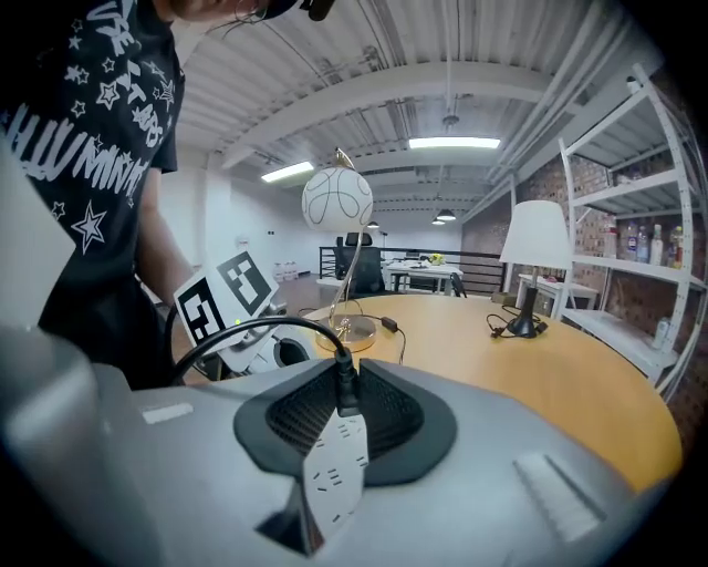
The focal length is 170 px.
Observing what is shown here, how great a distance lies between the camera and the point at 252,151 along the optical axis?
196.9 cm

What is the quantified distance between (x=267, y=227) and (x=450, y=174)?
4.285 m

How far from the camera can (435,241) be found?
4719 millimetres

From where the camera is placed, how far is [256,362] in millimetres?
136

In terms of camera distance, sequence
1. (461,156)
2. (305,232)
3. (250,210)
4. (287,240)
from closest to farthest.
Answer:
(461,156)
(250,210)
(287,240)
(305,232)

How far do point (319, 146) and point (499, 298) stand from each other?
395.9cm

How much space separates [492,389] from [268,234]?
432.3cm

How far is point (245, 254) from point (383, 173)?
3706 millimetres

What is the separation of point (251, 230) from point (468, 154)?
4.448 m

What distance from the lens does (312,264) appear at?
5.102 metres

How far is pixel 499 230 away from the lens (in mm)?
2800

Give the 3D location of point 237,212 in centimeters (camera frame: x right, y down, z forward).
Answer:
(-239.7, -138.0, 289.5)

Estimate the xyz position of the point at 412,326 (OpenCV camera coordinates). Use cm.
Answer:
(16.4, 13.2, 44.0)

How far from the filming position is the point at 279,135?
1.692 m

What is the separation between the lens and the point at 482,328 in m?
0.396

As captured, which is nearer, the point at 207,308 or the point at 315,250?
the point at 207,308

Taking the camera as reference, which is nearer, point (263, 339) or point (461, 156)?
point (263, 339)

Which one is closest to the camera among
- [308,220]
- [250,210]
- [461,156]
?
[308,220]

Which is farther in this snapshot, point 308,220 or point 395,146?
point 395,146

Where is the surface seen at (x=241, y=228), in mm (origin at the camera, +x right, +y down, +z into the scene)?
(-2346, -1055, 3039)

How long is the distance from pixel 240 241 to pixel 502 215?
551.1 centimetres

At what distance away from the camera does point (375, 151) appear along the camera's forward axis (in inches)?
104.04

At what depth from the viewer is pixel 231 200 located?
8.998 ft
